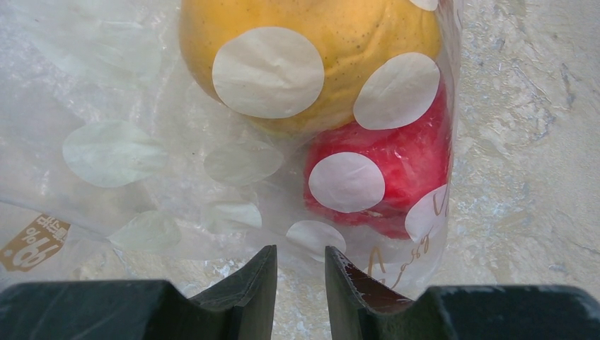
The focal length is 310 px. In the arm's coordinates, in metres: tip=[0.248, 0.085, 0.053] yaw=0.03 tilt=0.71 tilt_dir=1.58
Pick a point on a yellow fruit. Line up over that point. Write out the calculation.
Yellow fruit: at (359, 31)
Spot straight below the gripper: (300, 243)
Gap right in the picture ≈ 0.016 m
Gap up in the picture ≈ 0.076 m
Picture right, in the arm's axes = (cos(yaw), sin(yaw)) = (cos(0.03), sin(0.03)) = (1.000, 0.030)
Picture up, in the arm's axes = (-sin(yaw), cos(yaw)) = (-0.030, 1.000)
Move = gap right · picture right + gap up · picture up = 0.016 · (1.000, 0.030) + 0.076 · (-0.030, 1.000) = (0.014, 0.076) m
Target = tip + move = (0.248, 0.085) + (0.014, 0.076) = (0.262, 0.161) m
Length of the move = √(0.014² + 0.076²) = 0.077 m
Already lined up (within 0.02 m)? 0.077 ≥ 0.02, so no
